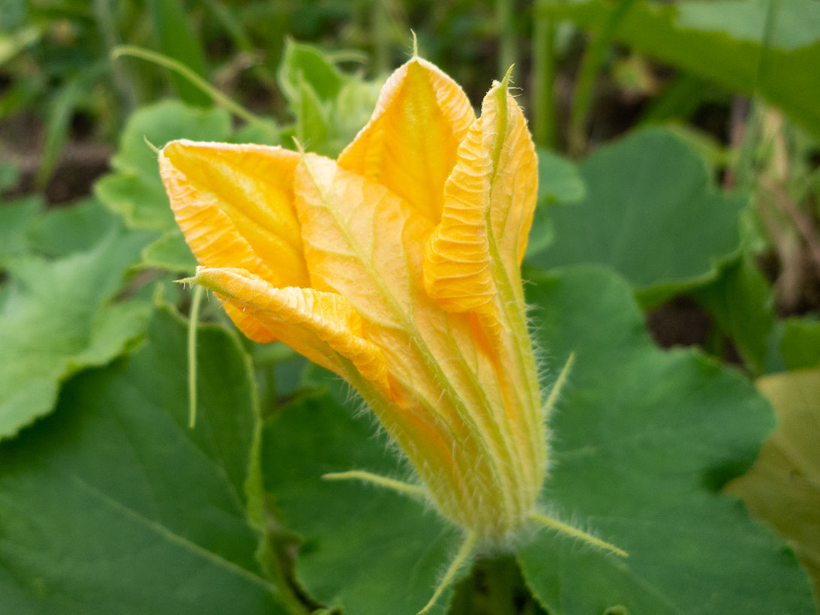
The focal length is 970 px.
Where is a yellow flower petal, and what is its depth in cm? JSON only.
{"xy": [421, 331], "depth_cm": 21.3}
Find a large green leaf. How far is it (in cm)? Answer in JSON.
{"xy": [16, 350], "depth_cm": 30.1}
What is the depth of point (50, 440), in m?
0.277
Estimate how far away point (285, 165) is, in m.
0.210
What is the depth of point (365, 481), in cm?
26.7
